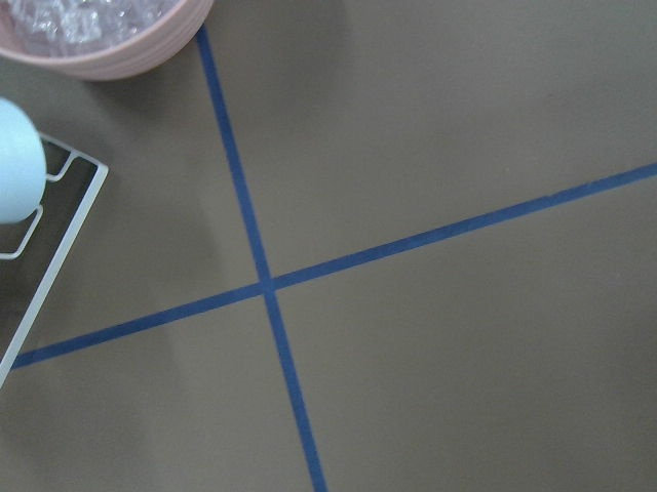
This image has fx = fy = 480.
the surface at (291, 365) camera depth: 37 centimetres.
the surface at (303, 431) depth estimate: 36 centimetres.
3D distance between the surface at (66, 236) and the surface at (245, 87): 18 centimetres.
the surface at (271, 290) to the surface at (291, 365) dist: 6 centimetres.
